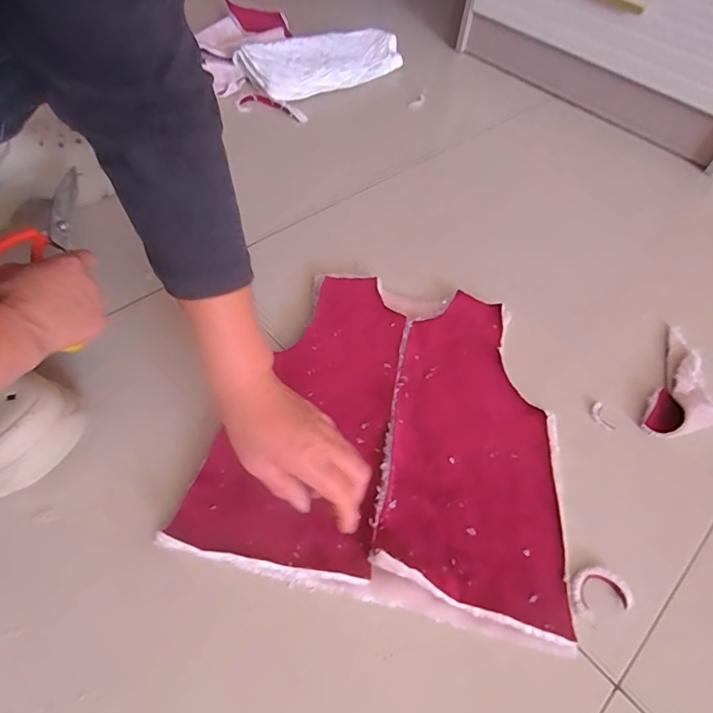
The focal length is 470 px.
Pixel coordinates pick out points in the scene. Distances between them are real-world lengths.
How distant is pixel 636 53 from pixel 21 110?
2.874 ft

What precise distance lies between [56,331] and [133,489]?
0.155 m

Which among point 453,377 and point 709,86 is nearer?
point 453,377

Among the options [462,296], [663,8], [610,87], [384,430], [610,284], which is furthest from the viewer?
[610,284]

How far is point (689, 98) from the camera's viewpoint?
29.81 inches

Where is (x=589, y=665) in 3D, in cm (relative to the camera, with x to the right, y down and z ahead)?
(18.6, 24.6, 37.5)

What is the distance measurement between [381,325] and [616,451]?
11.09 inches

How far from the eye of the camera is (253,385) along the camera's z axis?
13.69 inches

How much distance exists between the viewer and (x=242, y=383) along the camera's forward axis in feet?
1.132

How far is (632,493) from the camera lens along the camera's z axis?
463 millimetres

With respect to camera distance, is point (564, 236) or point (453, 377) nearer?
point (453, 377)

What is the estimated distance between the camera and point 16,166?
0.543 m

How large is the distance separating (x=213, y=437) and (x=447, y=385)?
0.799 feet

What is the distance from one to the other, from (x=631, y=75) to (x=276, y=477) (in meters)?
0.883

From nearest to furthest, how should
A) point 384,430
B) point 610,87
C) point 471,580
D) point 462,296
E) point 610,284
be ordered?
point 471,580 → point 384,430 → point 462,296 → point 610,87 → point 610,284

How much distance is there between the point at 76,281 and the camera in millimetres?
401

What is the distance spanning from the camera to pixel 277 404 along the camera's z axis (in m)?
0.352

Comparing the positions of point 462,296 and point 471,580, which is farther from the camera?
point 462,296

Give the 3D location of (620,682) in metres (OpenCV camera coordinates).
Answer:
(0.206, 0.254, 0.368)

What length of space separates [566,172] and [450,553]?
868 millimetres

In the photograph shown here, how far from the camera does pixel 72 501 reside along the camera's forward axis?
0.429 m

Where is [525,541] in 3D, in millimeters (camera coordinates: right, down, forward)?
(148, 162, 414)

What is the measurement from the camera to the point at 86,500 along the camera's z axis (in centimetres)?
43.0
